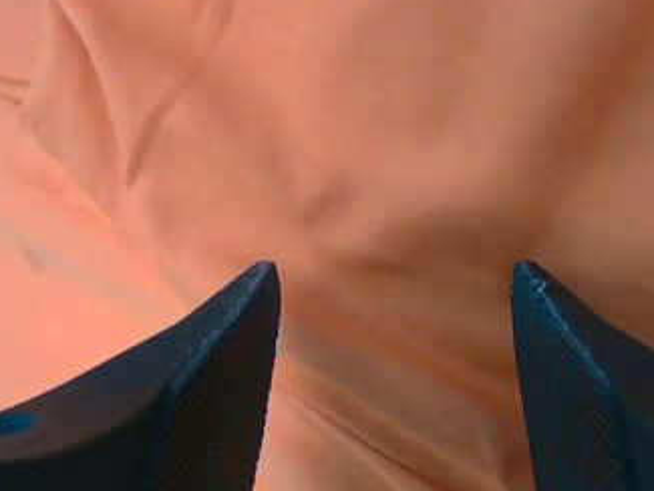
Query: Please compare point 75,363 and point 606,447 and say which is nearer to the camera.
Result: point 606,447
Query: Pick the farther one: point 95,411 or point 15,471.
Result: point 95,411
Query: How far away does point 481,339 sit from the point where this was shot (m)? Digits only.
Result: 0.151
Query: depth of point 89,218
Measure in m. Digits only.
Result: 0.197
Query: Measure how far point 409,427 and point 95,411 are from each other. Measure in m. Digits only.
Result: 0.088
